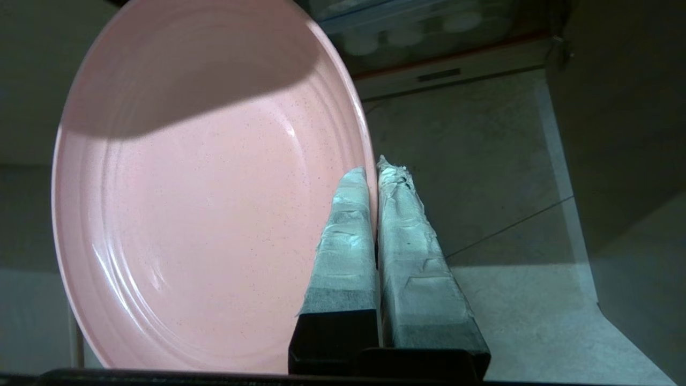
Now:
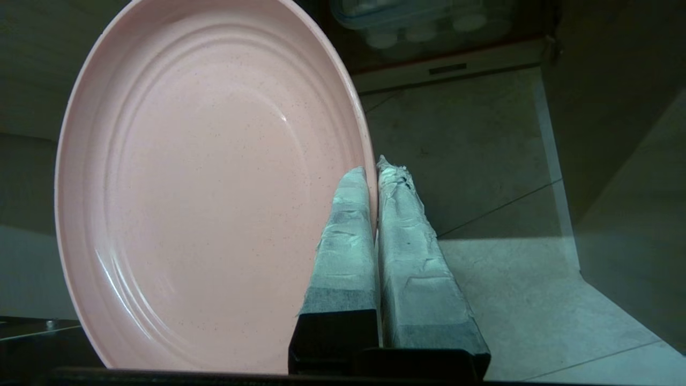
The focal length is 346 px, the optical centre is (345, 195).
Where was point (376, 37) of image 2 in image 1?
[353, 43]
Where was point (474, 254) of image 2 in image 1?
[475, 283]
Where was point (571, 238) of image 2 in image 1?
[586, 264]
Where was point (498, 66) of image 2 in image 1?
[496, 70]
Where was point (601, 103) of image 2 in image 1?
[631, 121]
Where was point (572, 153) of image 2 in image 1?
[588, 173]
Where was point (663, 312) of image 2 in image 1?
out of view
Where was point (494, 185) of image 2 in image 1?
[496, 204]
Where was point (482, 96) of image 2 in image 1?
[479, 103]
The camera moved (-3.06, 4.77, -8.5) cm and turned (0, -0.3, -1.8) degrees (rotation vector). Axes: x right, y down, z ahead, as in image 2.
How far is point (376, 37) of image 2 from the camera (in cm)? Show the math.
Match in image 1: (353, 43)
Lens distortion: small
Corrected for the turn = (353, 43) rotated by (0, 0.3, 1.8) degrees = (360, 43)
Shift in x = 360 - 376 = -16 px
Pixels from centre = 360 - 345 = 15 px
Depth = (focal length * move right - pixels from centre * move ahead) / shift = (346 * (-3.06) - 15 * (-8.5)) / (-16) = (-1058.76 - (-127.5)) / (-16) = -931.26 / (-16) = 58.2 cm
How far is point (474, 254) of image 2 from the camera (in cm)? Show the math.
Match in image 1: (475, 283)
Lens distortion: small
Corrected for the turn = (475, 283) rotated by (0, 0.3, 1.8) degrees = (474, 287)
Shift in y = 287 - 254 = 33 px
Pixels from centre = 287 - 195 = 92 px
Depth = (focal length * move down - pixels from centre * move ahead) / shift = (346 * 4.77 - 92 * (-8.5)) / 33 = (1650.42 - (-782)) / 33 = 2432.42 / 33 = 73.7 cm
